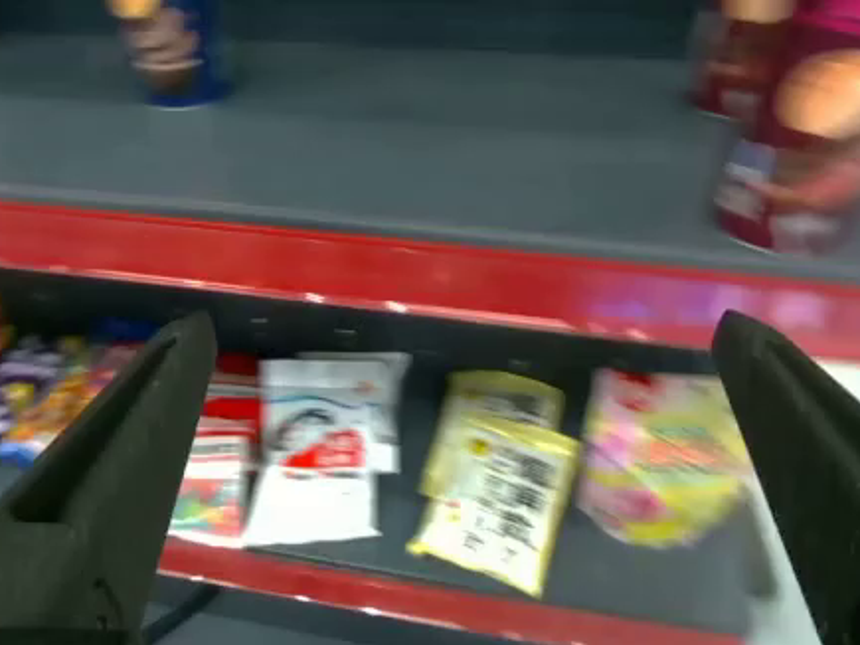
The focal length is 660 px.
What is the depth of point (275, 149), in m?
0.427
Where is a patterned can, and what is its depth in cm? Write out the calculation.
Location: (186, 80)
Endpoints: (131, 56), (219, 43)
Apparent size = sqrt((219 - 131)^2 + (56 - 43)^2) = 89 px
True size ≈ 6.1 cm
Depth = focal length * true size / apparent size = 660 * 6.1 / 89 = 45.2 cm
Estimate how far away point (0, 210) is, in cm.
38.7
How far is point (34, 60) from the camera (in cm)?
57.8
